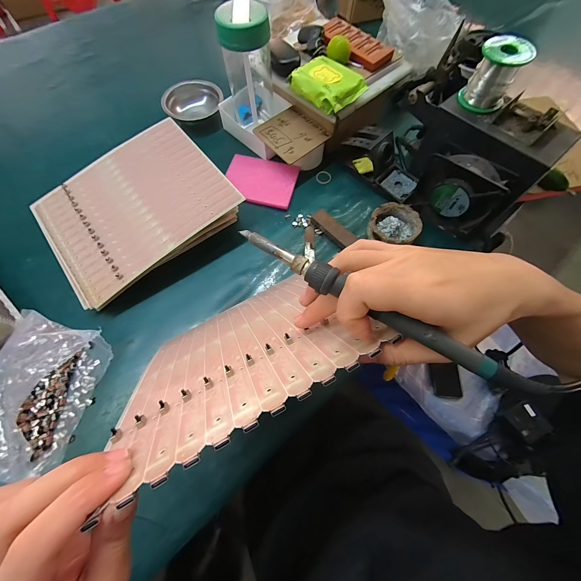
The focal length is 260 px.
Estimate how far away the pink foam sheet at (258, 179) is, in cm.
51.5
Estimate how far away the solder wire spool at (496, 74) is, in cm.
37.9
